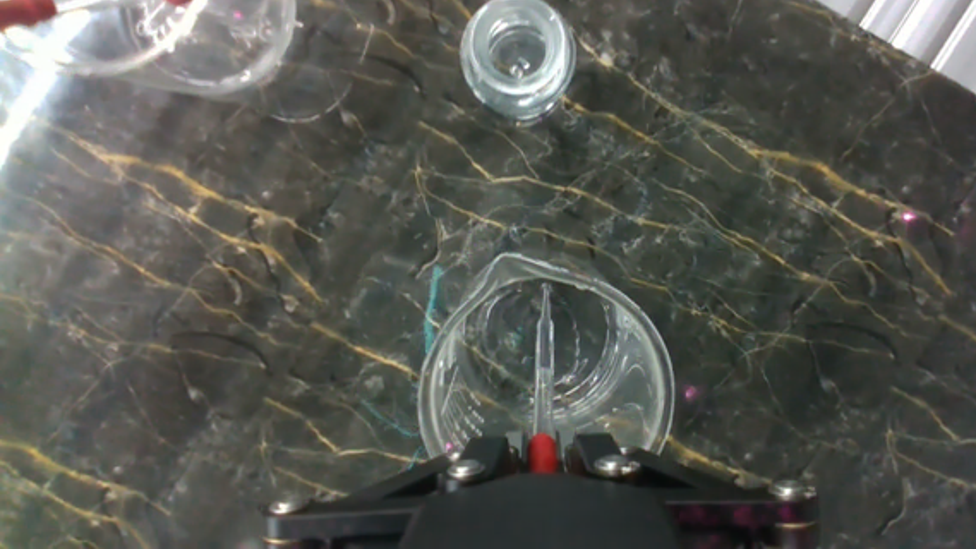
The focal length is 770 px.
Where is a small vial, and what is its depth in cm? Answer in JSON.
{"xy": [520, 83], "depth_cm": 28.7}
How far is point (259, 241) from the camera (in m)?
0.358
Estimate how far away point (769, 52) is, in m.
0.360
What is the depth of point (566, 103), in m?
0.358
